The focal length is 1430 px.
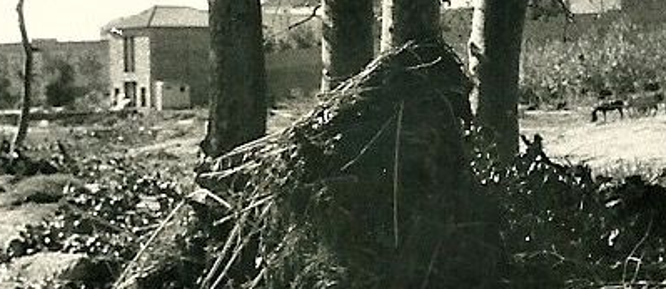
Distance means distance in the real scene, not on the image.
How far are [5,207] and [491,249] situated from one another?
12.9 metres

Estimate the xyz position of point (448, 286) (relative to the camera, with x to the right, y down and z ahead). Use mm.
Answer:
(899, 1108, 11148)

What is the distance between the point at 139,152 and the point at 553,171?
1997 cm

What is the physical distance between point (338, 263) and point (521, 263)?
151 centimetres

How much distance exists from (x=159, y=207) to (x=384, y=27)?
15.7 feet

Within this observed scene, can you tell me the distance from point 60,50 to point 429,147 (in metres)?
56.3

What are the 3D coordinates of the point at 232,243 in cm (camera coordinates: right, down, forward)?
(-87, 86, 1245)

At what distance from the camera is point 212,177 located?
12.9 metres

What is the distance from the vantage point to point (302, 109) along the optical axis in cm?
1252

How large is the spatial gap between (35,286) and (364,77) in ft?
14.7

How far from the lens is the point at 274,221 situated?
38.6 feet

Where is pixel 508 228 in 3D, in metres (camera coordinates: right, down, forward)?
(1.45, 0.69, 11.82)

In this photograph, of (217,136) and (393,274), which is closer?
(393,274)

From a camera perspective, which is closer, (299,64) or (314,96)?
(314,96)

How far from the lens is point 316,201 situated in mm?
11411

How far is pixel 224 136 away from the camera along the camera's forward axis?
13871 millimetres

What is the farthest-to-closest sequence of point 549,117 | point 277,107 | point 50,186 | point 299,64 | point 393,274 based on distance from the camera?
point 299,64 > point 549,117 > point 50,186 > point 277,107 > point 393,274

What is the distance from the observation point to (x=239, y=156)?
13.0 meters

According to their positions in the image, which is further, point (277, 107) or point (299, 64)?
point (299, 64)

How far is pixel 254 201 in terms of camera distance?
476 inches

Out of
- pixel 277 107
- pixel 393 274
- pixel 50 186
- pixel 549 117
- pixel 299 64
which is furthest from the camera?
pixel 299 64

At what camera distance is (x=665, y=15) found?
164 feet

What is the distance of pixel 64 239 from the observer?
1620 centimetres
